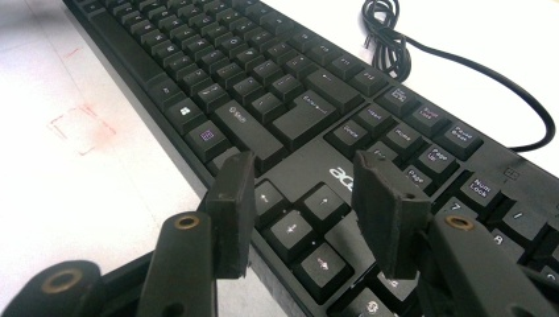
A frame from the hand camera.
[request] So how far away from us is the arrow keys @ (294, 229) in this picture, in cm? Reply in plain English.
[reply] It's 12.1 cm away.
[request] Depth reading at the surface at (45, 226), in cm? Reply in plain English.
[reply] Close to 14.3 cm.
[request] If I'm looking through this camera, how far away is the surface at (144, 144), in cm? Reply in plain English.
[reply] Approximately 17.4 cm.
[request] Tell me the distance from the viewpoint to the surface at (456, 189). (in cm) Reply in plain English.
[reply] Close to 13.0 cm.
[request] Guess how far the surface at (500, 135) is from the lens. (in cm) Reply in plain English.
[reply] 17.6 cm, roughly.
[request] Distance between the surface at (456, 189) and the surface at (144, 144) please
(in cm) Reply in plain English.
[reply] About 17.1 cm.
[request] Which of these is closer to the viewer: the surface at (143, 262) or the surface at (335, 285)? Reply in plain English.
[reply] Should be the surface at (143, 262).
[request] how far away is the arrow keys @ (294, 229) from the surface at (455, 245)
(in cm) Reply in plain English.
[reply] My estimate is 6.9 cm.
